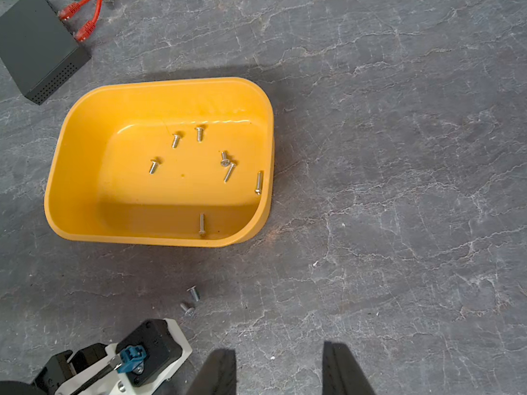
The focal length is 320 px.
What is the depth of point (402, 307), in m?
0.309
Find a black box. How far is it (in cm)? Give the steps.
Pixel: (36, 46)
Endpoints: (7, 68), (63, 24)
Apparent size = √((63 - 7)² + (68 - 24)²) = 71 px
Actual size ≈ 10.0 cm
Depth = focal length · actual size / apparent size = 320 · 10.0 / 71 = 45.1 cm
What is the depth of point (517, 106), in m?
0.338
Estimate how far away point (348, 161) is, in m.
0.358
